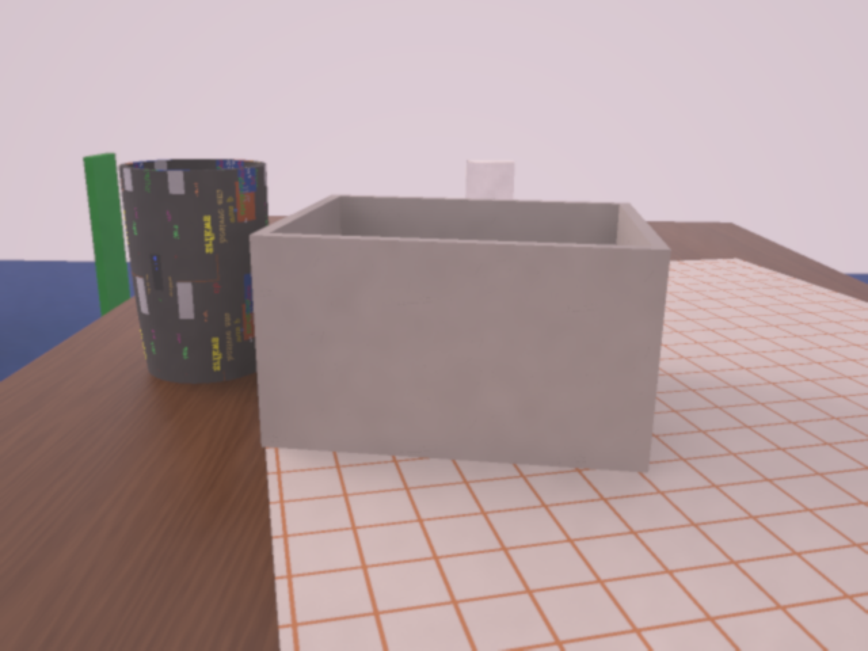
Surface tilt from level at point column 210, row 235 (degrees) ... 89°
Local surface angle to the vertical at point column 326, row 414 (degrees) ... 0°
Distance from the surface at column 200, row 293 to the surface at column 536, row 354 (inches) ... 6.5 inches
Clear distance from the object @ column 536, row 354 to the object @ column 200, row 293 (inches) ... 1.0 inches
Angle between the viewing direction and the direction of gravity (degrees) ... 73°
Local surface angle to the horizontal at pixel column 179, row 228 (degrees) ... 89°
